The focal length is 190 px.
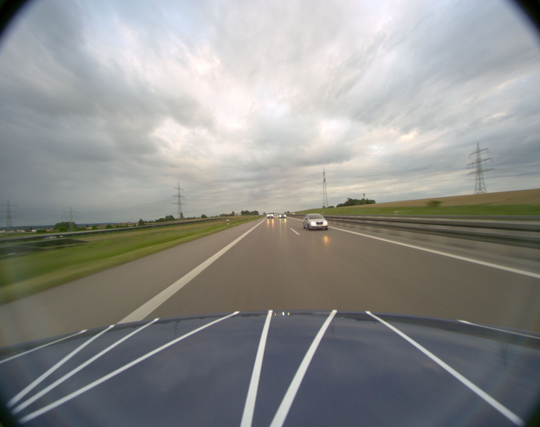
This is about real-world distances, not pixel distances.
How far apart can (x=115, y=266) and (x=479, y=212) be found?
121 feet

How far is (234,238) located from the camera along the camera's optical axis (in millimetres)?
13361

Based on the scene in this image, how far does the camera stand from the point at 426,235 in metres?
8.58

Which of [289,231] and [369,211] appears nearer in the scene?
[289,231]

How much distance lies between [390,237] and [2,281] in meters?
15.4

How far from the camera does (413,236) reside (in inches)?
439

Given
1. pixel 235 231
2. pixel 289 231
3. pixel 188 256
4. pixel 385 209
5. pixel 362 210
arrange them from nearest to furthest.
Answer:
pixel 188 256 < pixel 289 231 < pixel 235 231 < pixel 385 209 < pixel 362 210

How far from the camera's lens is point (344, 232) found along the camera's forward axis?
14279 mm

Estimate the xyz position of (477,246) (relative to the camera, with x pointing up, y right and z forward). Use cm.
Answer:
(-125, 842, 775)

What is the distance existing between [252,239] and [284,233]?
3.62 metres

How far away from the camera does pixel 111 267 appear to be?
21.1ft

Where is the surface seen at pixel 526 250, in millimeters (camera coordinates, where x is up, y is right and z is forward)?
(-957, 6998, 5185)

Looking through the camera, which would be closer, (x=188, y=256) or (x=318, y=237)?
(x=188, y=256)

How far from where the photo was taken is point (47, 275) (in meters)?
5.93

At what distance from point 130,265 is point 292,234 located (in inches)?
394

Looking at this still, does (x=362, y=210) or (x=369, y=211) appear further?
(x=362, y=210)

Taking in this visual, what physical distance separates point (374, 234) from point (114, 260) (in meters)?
14.4

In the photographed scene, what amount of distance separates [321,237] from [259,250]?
17.6 ft

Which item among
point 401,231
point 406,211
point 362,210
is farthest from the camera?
point 362,210

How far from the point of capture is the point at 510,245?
5596 mm

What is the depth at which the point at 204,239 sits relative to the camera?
13305 mm

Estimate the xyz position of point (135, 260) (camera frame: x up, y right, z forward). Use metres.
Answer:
(-1.75, -5.38, 7.51)

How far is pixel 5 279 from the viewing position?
5.14 m
